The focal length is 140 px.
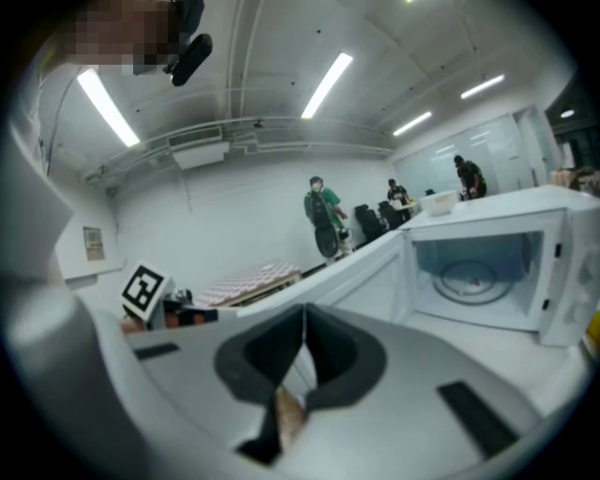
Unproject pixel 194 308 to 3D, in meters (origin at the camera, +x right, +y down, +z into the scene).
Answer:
(-0.140, 0.095, 0.142)

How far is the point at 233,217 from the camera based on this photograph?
8.560 feet

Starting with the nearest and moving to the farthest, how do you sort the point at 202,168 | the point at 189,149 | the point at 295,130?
the point at 189,149, the point at 202,168, the point at 295,130

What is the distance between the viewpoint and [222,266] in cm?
246.4

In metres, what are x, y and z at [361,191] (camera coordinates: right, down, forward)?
(1.697, -1.279, 3.880)

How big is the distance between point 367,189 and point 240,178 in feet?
11.636

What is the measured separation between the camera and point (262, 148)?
2.493m

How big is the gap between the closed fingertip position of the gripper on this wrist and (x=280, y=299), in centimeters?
9.1

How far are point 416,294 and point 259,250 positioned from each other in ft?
8.923

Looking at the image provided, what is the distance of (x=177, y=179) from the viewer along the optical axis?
2.184 meters

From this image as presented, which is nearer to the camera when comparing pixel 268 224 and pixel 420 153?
pixel 268 224

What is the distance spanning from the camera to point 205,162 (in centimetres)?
224.9

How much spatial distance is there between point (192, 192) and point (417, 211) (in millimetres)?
5077

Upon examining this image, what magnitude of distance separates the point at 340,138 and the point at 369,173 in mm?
1467

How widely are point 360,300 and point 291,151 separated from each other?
3700mm

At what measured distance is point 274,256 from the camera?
9.341 feet

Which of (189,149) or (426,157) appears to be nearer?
(189,149)

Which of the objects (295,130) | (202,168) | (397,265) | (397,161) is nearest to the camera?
(397,265)

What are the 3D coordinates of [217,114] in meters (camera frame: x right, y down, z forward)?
(-1.538, -2.141, 1.811)

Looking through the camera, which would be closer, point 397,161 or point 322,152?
point 322,152

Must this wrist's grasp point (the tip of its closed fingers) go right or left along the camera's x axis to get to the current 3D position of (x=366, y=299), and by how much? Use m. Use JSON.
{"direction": "right", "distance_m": 0.127}

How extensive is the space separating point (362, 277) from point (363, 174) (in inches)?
180.53

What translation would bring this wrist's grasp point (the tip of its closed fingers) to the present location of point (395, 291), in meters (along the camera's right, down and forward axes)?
(0.215, 0.074, 0.169)

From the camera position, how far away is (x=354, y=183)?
382.3 cm

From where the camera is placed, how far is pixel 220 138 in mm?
1873

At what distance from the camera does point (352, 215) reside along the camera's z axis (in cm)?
365.7

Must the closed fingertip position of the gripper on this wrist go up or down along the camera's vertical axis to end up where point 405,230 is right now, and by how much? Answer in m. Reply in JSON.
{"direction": "up", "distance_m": 0.065}
